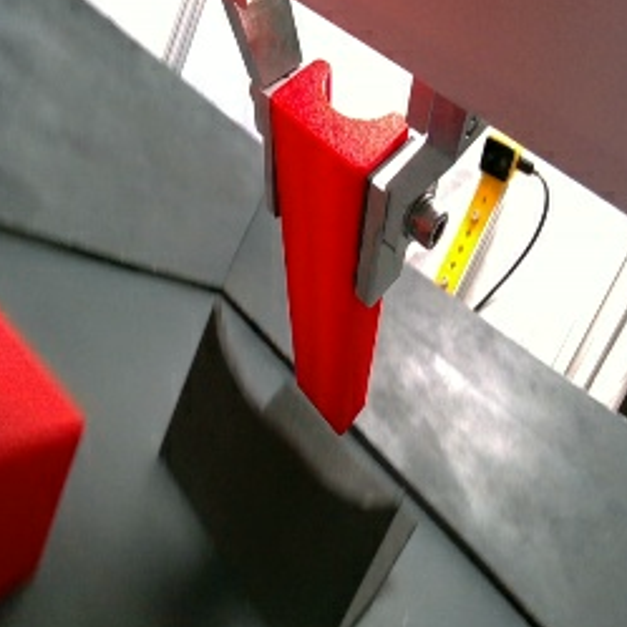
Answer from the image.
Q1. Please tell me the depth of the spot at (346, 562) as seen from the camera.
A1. 0.161 meters

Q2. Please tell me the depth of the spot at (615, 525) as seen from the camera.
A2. 0.351 meters

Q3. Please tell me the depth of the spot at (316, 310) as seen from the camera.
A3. 0.162 meters

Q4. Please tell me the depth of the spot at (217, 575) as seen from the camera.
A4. 0.183 meters

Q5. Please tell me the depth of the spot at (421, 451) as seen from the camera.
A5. 0.389 meters

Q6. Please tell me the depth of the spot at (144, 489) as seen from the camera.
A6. 0.196 meters

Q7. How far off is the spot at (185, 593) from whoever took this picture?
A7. 0.165 meters

